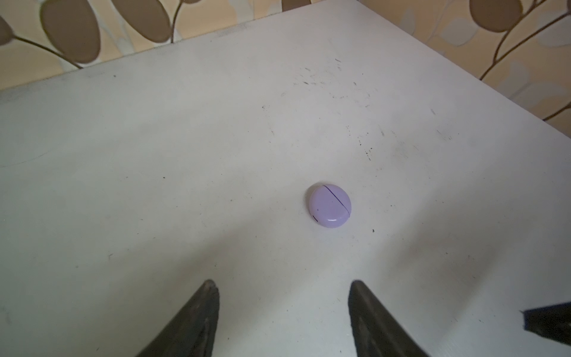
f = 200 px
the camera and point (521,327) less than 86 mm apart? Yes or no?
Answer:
No
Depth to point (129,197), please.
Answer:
The estimated depth of point (129,197) from the camera is 234 mm.
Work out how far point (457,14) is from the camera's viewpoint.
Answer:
Along the camera's viewing axis, point (457,14) is 441 mm out.
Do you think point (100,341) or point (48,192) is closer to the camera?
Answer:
Depth-wise, of point (100,341) and point (48,192), the nearer is point (100,341).
